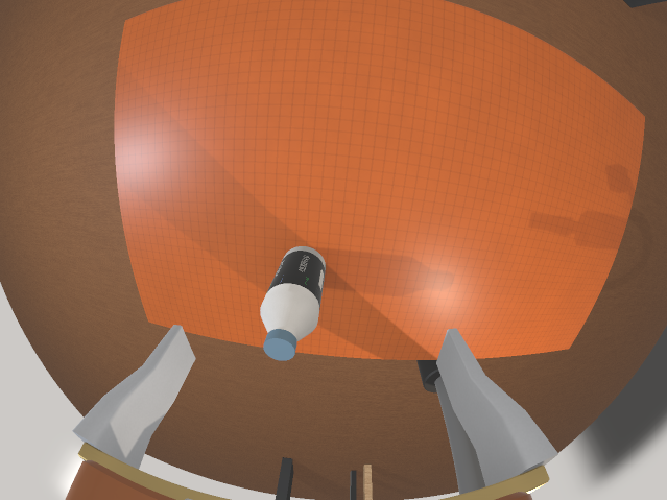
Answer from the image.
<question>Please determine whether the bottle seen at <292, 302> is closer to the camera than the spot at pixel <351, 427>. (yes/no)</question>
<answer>yes</answer>
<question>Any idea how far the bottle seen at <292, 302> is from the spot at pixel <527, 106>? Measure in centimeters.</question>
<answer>I get 40.2cm.</answer>
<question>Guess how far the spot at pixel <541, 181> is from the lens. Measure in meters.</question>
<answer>Estimated at 0.307m.</answer>
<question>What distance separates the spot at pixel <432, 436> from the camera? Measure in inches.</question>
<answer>The camera is 68.6in from the spot at pixel <432, 436>.</answer>
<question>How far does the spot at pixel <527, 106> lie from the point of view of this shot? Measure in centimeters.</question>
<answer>Roughly 26.5cm.</answer>
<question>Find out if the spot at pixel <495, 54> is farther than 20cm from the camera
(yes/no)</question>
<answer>yes</answer>
